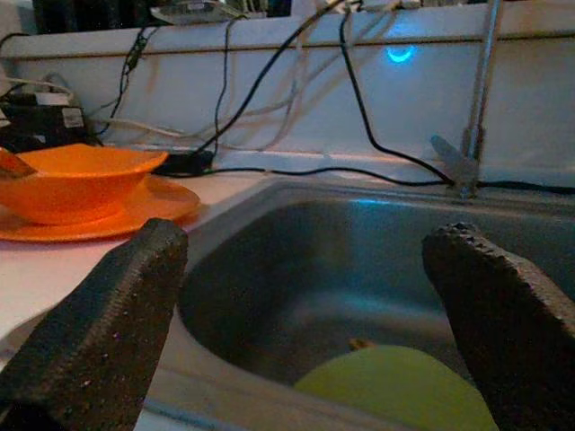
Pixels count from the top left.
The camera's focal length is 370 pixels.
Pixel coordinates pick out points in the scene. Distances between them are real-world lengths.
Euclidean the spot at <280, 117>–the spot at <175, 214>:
27.1 cm.
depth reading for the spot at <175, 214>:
36.7 cm.
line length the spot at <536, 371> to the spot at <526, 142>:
51.5 cm.
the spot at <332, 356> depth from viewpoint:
42.5 cm.
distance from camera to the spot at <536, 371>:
6.5 cm.
